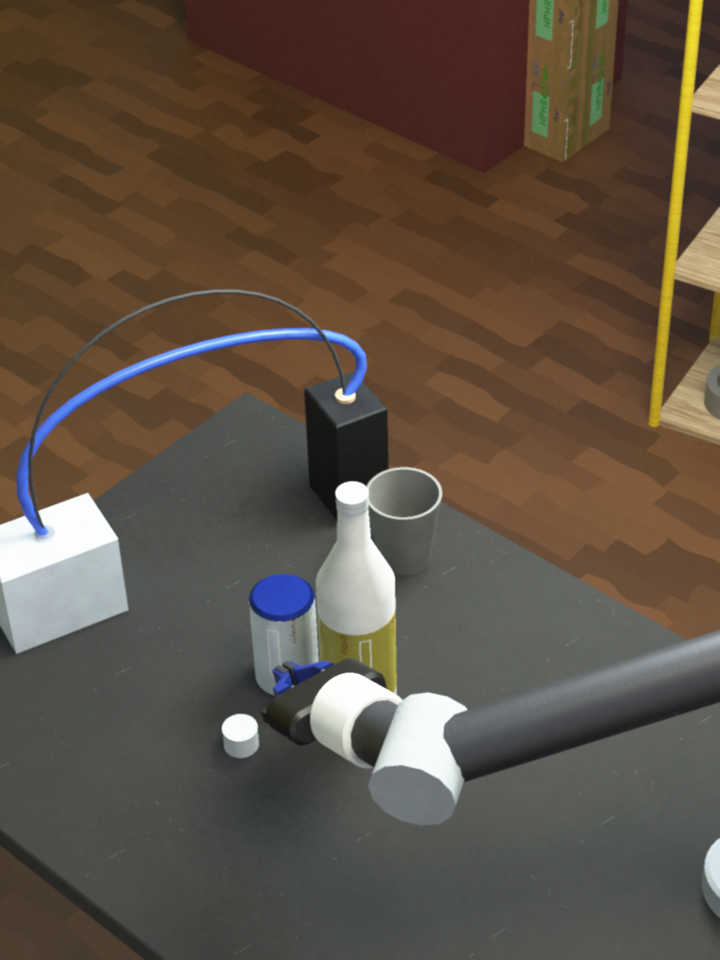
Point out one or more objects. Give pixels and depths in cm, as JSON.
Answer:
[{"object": "cup", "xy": [404, 517], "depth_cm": 218.4}, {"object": "can", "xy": [282, 625], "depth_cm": 195.6}]

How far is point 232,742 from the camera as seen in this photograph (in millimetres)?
1962

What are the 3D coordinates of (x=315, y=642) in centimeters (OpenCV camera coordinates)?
(-4.5, 16.6, 200.8)

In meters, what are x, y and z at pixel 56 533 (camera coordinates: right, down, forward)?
(-0.318, 0.057, 2.063)

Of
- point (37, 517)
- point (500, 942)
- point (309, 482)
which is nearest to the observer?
point (500, 942)

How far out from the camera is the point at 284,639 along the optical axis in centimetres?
197.0

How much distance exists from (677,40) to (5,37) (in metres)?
1.524

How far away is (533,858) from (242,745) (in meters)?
0.312

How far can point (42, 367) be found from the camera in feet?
11.780

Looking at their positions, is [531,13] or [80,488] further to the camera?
[531,13]

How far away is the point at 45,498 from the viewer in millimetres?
3329

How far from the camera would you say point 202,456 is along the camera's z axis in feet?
7.604

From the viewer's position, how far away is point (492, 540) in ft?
7.217

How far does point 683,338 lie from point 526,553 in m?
1.522

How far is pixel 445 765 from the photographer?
5.290 feet

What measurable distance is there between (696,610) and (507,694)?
3.714 ft

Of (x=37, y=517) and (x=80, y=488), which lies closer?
(x=37, y=517)

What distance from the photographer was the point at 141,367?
2.032 m
